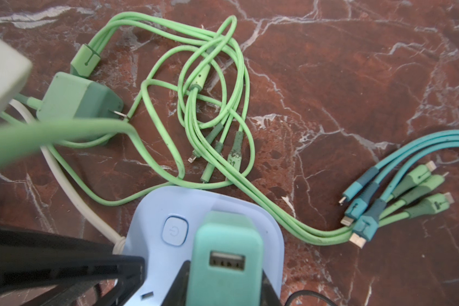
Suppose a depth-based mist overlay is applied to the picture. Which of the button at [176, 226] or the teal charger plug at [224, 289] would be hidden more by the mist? the button
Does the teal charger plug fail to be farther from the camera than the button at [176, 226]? yes
